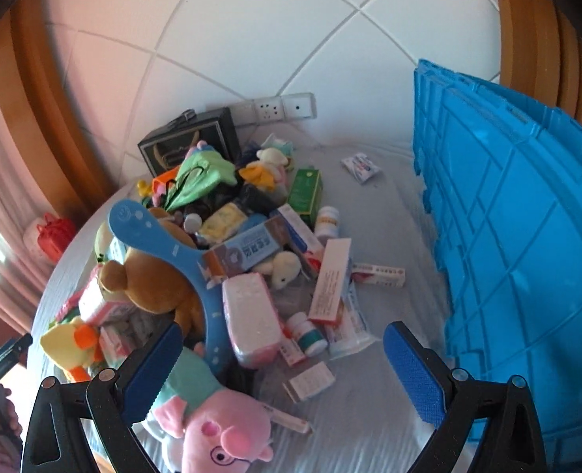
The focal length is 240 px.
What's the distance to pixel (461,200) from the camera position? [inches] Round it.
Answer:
8 in
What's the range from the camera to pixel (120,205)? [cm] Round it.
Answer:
21 cm
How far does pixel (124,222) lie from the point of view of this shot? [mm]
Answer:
215 mm
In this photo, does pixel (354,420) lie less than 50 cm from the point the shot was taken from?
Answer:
yes
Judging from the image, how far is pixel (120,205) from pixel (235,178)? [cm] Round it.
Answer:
24 cm
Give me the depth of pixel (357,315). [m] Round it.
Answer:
0.32 m
